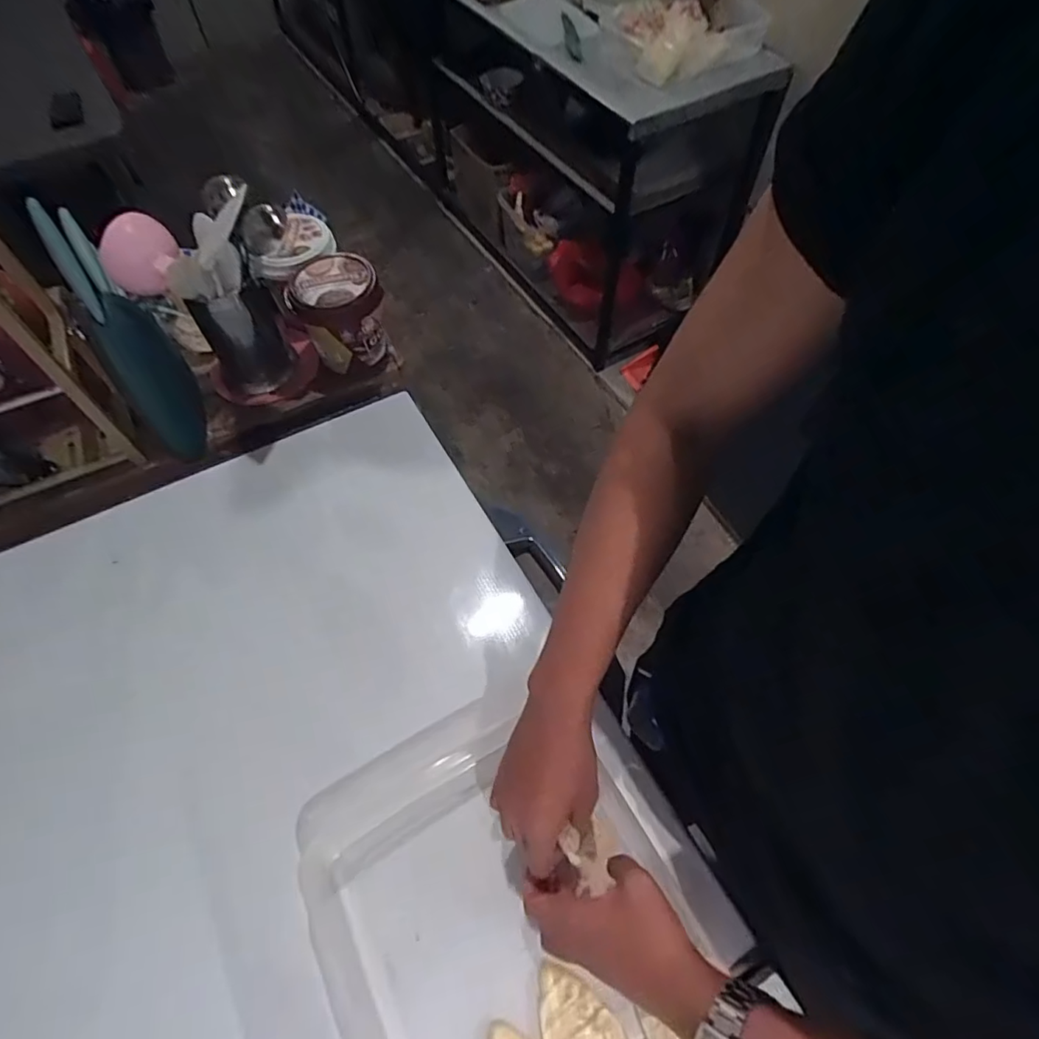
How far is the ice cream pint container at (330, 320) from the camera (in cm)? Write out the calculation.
Opposite edges: (324, 256), (369, 367)
Real size ≈ 18.0 cm
Size in the image = √((369 − 324)² + (367 − 256)²) = 120 px
Focal length ≈ 570 px
Depth = focal length × real size ÷ size in the image = 570 × 18.0 ÷ 120 = 85.5 cm
